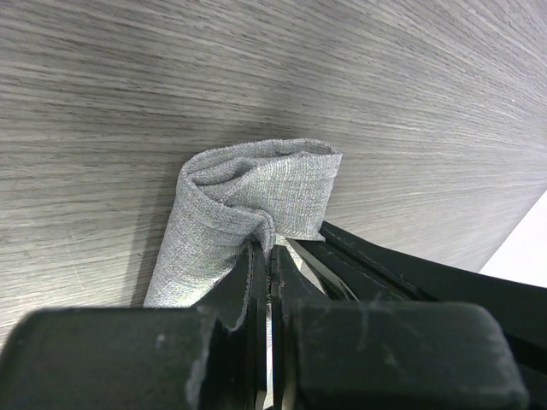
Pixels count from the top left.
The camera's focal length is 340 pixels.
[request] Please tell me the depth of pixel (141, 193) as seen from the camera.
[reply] Roughly 126 millimeters from the viewpoint.
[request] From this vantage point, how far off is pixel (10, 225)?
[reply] Depth: 105 millimeters.
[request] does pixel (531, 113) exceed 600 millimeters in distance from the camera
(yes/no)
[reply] no
